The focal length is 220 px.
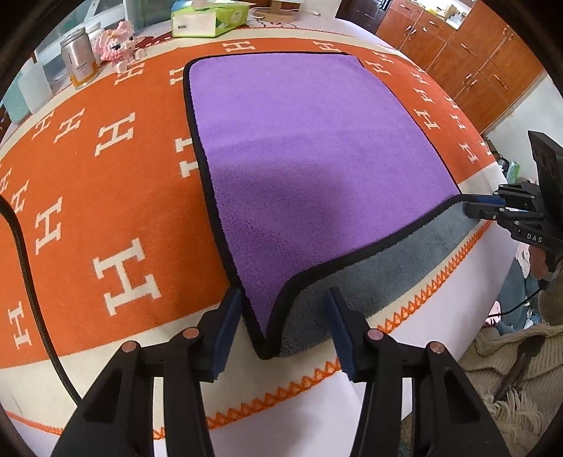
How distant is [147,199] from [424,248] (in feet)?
0.746

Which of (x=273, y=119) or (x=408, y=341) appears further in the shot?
(x=273, y=119)

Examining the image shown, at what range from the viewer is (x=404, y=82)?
0.298m

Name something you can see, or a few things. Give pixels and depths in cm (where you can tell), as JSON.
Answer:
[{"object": "orange blanket", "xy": [106, 183], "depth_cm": 13.7}, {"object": "metal jar", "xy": [79, 63]}, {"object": "purple towel", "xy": [317, 158], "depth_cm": 17.2}]

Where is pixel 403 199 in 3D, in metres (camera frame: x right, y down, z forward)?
(0.117, -0.037, 0.179)

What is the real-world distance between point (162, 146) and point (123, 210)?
6.6 centimetres

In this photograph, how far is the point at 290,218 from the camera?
0.493 ft

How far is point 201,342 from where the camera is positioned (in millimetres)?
75

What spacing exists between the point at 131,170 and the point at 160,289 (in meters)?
0.104

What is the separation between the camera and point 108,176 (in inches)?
5.48

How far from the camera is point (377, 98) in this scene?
23.2 cm

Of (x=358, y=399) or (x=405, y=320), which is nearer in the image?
(x=358, y=399)

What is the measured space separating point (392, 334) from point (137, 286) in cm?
19.1

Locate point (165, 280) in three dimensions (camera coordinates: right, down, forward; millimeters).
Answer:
(-75, 28, 126)

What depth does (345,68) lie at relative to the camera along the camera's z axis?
247 mm

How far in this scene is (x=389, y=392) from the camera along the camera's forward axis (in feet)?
0.154

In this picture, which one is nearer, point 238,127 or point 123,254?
point 123,254

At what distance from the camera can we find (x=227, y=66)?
0.199m
